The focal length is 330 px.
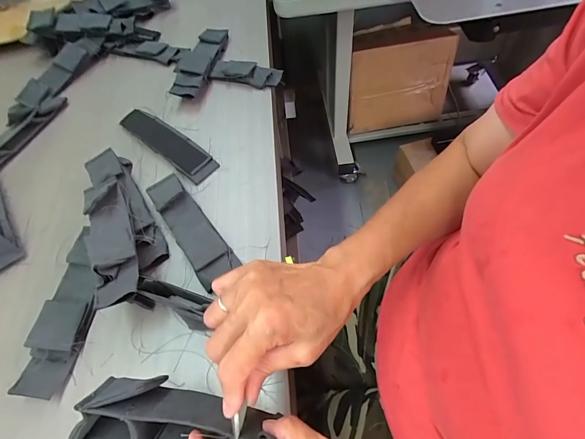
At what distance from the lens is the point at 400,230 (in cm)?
29.4

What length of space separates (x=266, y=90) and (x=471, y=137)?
1.171 feet

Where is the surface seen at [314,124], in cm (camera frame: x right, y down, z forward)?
(9.4, -39.8, 138.1)

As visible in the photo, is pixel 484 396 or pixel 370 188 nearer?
pixel 484 396

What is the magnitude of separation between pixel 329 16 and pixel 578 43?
2.129 ft

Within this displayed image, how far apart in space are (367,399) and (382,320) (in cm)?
10.8

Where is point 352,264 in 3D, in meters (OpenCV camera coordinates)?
(0.048, 0.036, 0.264)

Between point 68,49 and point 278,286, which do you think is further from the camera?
point 68,49

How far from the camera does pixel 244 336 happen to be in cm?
21.3

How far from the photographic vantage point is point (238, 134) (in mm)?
525

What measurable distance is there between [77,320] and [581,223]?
0.453 m

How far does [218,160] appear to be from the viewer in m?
0.488

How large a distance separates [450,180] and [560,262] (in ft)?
0.509

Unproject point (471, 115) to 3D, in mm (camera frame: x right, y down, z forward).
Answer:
(699, -407, 1285)

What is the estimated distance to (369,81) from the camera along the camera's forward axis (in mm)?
1108

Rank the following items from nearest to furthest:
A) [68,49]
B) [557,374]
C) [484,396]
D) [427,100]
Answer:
1. [557,374]
2. [484,396]
3. [68,49]
4. [427,100]

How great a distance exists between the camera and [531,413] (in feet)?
0.594

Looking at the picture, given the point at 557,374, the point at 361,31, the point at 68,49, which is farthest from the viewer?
the point at 361,31

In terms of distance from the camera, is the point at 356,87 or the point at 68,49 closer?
the point at 68,49

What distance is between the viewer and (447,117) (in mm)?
1280

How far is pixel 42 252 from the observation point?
0.435 m

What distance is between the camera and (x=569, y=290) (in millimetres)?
173

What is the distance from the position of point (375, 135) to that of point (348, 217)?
35.2cm
